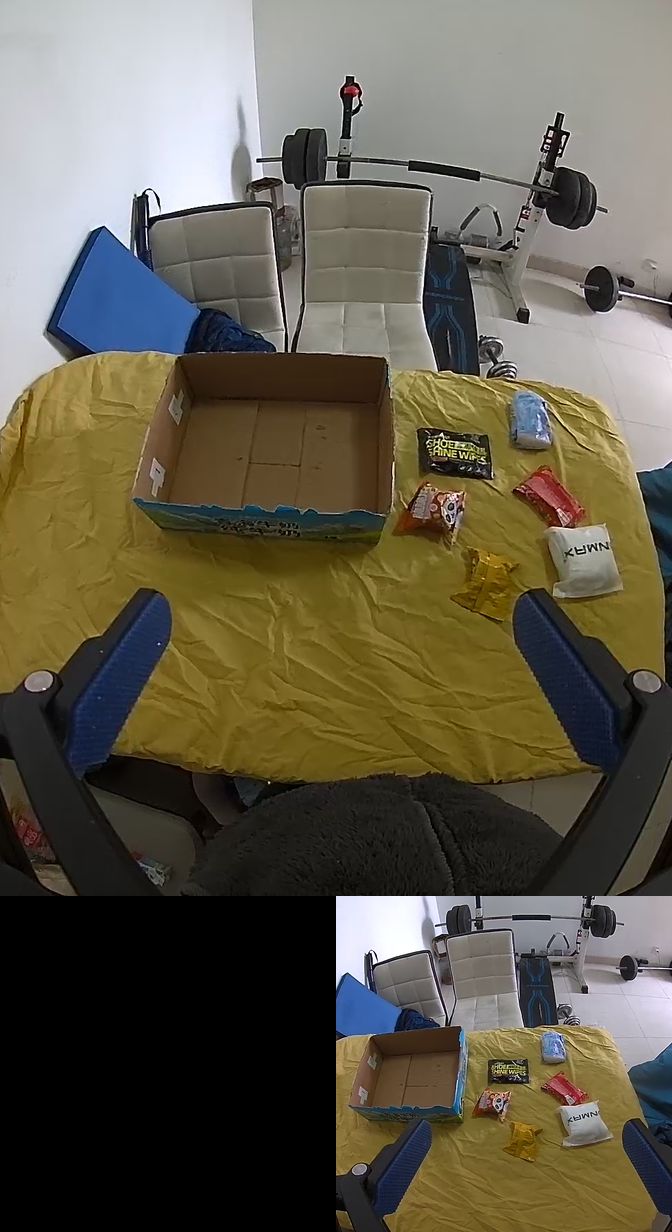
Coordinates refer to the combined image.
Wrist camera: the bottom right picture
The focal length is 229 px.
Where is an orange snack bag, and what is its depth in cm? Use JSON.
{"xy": [492, 1102], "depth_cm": 57.2}
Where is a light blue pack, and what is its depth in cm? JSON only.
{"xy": [553, 1046], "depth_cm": 68.7}
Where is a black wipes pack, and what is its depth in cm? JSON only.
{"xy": [509, 1070], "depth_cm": 67.2}
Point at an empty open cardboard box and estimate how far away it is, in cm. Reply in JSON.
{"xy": [410, 1079], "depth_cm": 64.8}
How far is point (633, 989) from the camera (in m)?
2.163
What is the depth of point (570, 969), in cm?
237.2
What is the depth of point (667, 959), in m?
2.324
